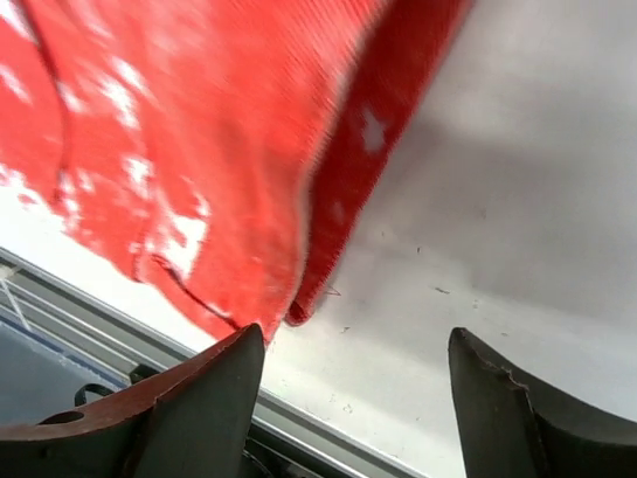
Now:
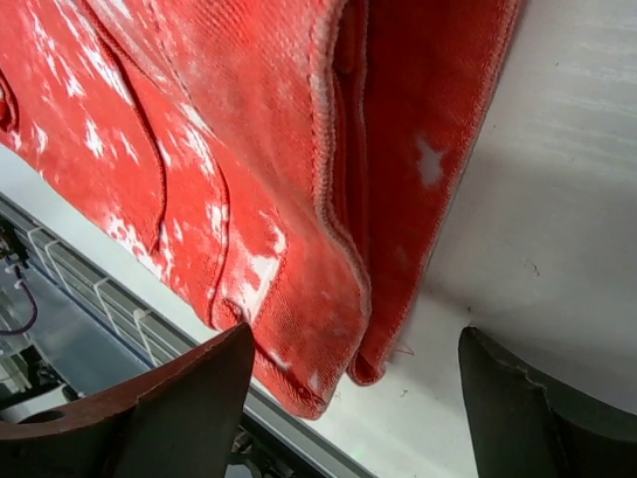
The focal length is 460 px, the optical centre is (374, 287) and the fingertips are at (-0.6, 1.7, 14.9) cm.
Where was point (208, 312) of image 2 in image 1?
[132, 267]
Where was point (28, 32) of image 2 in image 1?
out of view
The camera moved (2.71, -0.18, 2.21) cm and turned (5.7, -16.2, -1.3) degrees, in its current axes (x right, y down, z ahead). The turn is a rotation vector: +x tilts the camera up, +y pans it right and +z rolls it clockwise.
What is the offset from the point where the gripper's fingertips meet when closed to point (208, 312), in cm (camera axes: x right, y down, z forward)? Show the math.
Match in image 1: (132, 267)
Lens distortion: small
Corrected for the turn = (132, 267) rotated by (-5.7, 16.2, 1.3) degrees = (280, 309)
Shift in x = 280 - 208 = 72 px
Pixels from centre = 280 - 374 = -94 px
Depth = (focal length * move right - pixels from centre * move ahead) / shift = (460 * 2.71 - (-94) * 2.21) / 72 = (1246.6 - (-207.74)) / 72 = 1454.34 / 72 = 20.2 cm
Right of the camera = (x - centre x) * depth / focal length = (208 - 374) * 20.2 / 460 = -7.3 cm
Down from the camera = (y - centre y) * depth / focal length = (312 - 287) * 20.2 / 460 = 1.1 cm
Offset = (right, down, depth) - fingertips = (-7.3, 1.1, 20.2) - (-0.6, 1.7, 14.9) = (-6.7, -0.6, 5.3) cm
If I closed now, would that point be between the fingertips? no
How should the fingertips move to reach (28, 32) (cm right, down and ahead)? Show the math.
Match in image 1: out of view, so can't triangulate
Depth: about 20.5 cm
Right of the camera: about -15.6 cm
Down from the camera: about -11.5 cm
Offset = (right, down, depth) - fingertips = (-15.6, -11.5, 20.5) - (-0.6, 1.7, 14.9) = (-15.0, -13.2, 5.6) cm
If I closed now, would that point be between the fingertips? no
